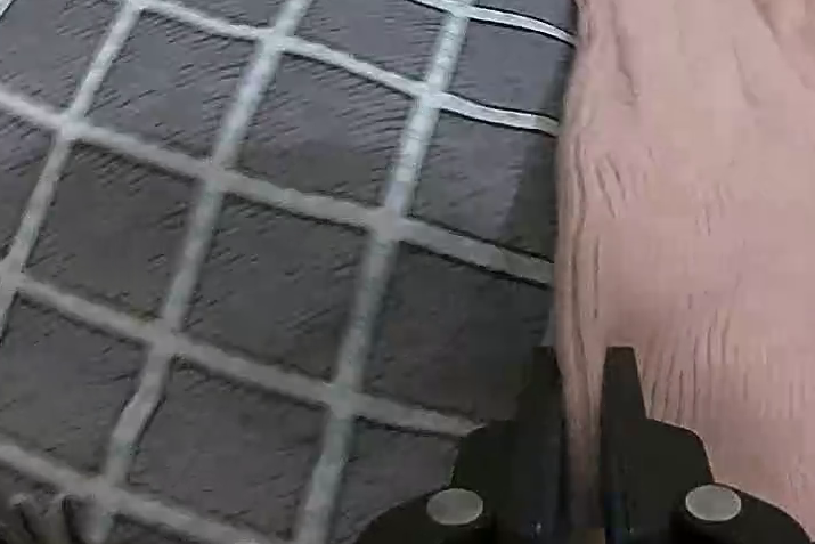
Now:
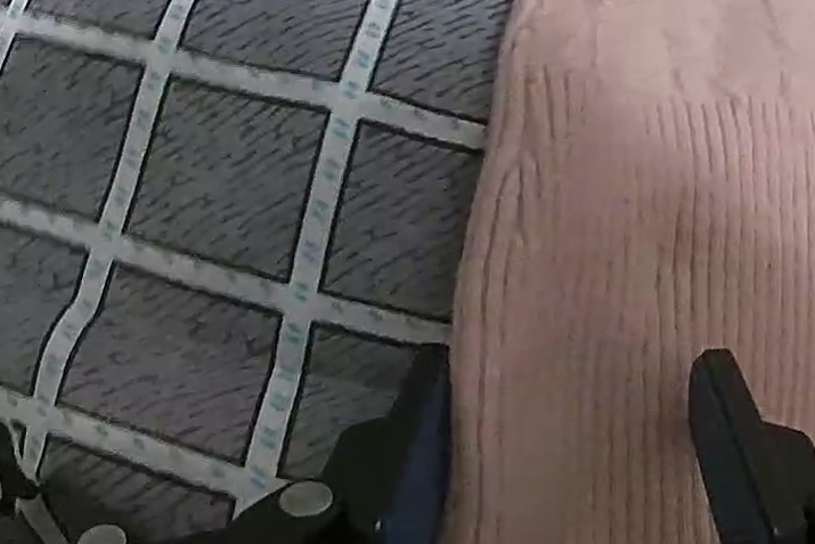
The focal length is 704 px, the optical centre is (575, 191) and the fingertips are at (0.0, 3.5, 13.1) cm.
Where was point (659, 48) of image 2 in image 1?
[671, 179]
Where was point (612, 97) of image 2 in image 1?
[621, 227]
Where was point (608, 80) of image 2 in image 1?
[617, 212]
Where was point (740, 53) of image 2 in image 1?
[744, 180]
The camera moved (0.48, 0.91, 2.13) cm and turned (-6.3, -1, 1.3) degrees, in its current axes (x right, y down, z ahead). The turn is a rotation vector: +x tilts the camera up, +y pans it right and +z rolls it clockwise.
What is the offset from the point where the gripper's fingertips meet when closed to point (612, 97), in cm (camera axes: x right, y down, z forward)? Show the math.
Same point in image 1: (621, 227)
Lens distortion: small
Corrected for the turn = (621, 227) rotated by (6.3, 1, -1.3) degrees = (633, 148)
Parallax in y = 148 - 97 = 51 px
Pixels from centre = 148 - 191 = -43 px
Depth = (focal length * move down - pixels from centre * move ahead) / parallax = (704 * 0.91 - (-43) * 2.13) / 51 = (640.64 - (-91.59)) / 51 = 732.23 / 51 = 14.4 cm
Right of the camera = (x - centre x) * depth / focal length = (612 - 575) * 14.4 / 704 = 0.8 cm
Down from the camera = (y - centre y) * depth / focal length = (97 - 191) * 14.4 / 704 = -1.9 cm
Offset = (right, down, depth) - fingertips = (0.8, -1.9, 14.4) - (0.0, 3.5, 13.1) = (0.8, -5.4, 1.3) cm
Between the fingers? no
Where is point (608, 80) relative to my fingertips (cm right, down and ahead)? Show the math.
Same point in image 1: (617, 212)
Lens distortion: small
Corrected for the turn = (617, 212) rotated by (6.3, 1, -1.3) degrees = (629, 133)
Parallax in y = 133 - 80 = 53 px
Pixels from centre = 133 - 191 = -58 px
Depth = (focal length * move down - pixels from centre * move ahead) / parallax = (704 * 0.91 - (-58) * 2.13) / 53 = (640.64 - (-123.54)) / 53 = 764.18 / 53 = 14.4 cm
Right of the camera = (x - centre x) * depth / focal length = (608 - 575) * 14.4 / 704 = 0.7 cm
Down from the camera = (y - centre y) * depth / focal length = (80 - 191) * 14.4 / 704 = -2.3 cm
Offset = (right, down, depth) - fingertips = (0.7, -2.3, 14.4) - (0.0, 3.5, 13.1) = (0.7, -5.8, 1.3) cm
Between the fingers? no
